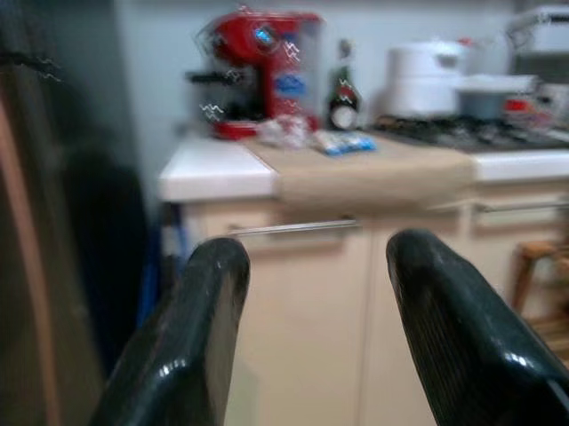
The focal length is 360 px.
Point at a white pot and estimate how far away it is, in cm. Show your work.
Position in the image: (423, 58)
Endpoints: (389, 60), (466, 58)
Size in pixels = sqrt((466 - 389)**2 + (60 - 58)**2) = 77 px
Actual size ~ 17.6 cm
Depth = focal length * actual size / size in pixels = 360 * 17.6 / 77 = 82.3 cm
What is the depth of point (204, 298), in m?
0.07
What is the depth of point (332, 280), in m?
0.60
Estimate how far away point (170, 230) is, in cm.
48.5
